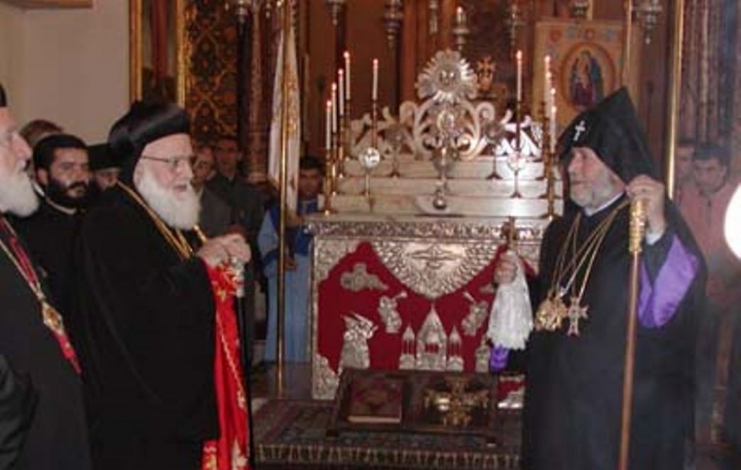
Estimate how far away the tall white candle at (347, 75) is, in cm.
735.9
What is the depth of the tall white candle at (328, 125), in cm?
725.8
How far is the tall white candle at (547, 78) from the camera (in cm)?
710.2
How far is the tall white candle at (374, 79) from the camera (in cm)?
713.7
